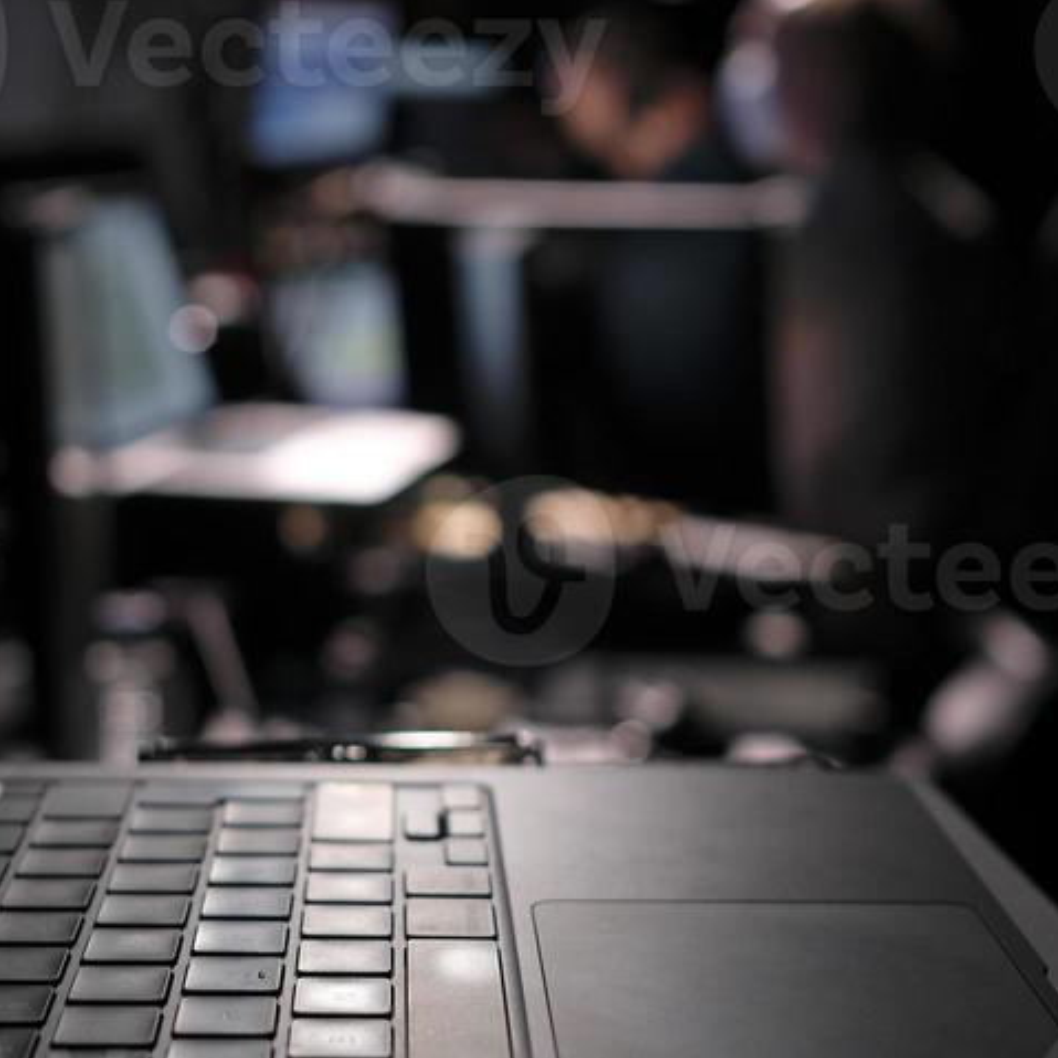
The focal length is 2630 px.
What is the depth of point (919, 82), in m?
1.606
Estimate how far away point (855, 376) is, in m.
1.585
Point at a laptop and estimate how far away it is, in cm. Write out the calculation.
Location: (171, 383)
Endpoints: (25, 215), (369, 506)
Size in pixels = √((369 - 25)² + (506 - 215)²) = 451 px
Actual size ≈ 28.0 cm
Depth = focal length × actual size / size in pixels = 2630 × 28.0 / 451 = 163.3 cm
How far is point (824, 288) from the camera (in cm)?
159.1
